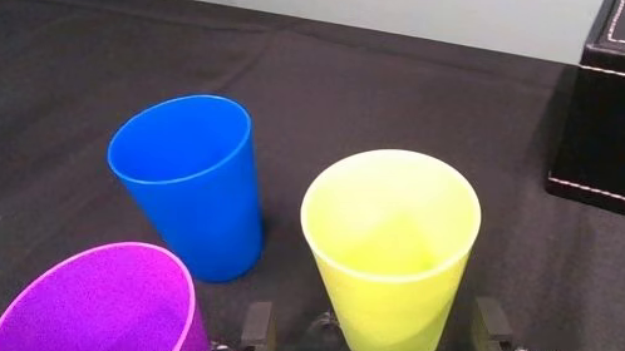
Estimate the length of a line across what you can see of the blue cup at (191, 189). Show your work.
Real span ≈ 5.5 cm
Opposite edges: (133, 195), (256, 184)
Span in the image = sqrt((256 - 133)^2 + (195 - 184)^2) = 123 px
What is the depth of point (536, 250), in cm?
25.9
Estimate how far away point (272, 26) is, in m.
0.481
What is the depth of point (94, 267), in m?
0.175
